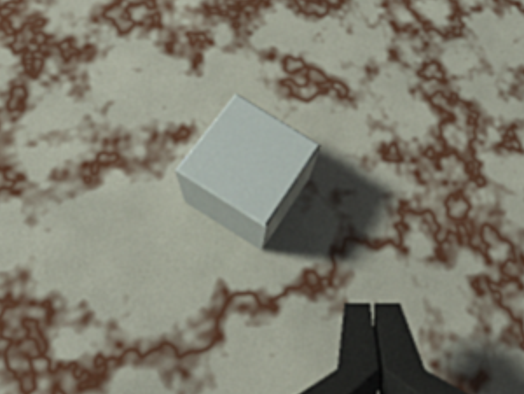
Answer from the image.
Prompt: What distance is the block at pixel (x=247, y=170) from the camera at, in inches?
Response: 6.2 inches.

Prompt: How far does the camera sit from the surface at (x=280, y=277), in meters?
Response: 0.182 meters.

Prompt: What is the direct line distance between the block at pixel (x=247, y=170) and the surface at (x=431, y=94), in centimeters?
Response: 9.9 centimeters.

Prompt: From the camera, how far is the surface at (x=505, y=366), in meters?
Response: 0.174 meters.

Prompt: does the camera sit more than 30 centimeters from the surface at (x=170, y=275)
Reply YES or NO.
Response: NO.

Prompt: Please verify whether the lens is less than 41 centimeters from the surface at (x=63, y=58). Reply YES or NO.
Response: YES.

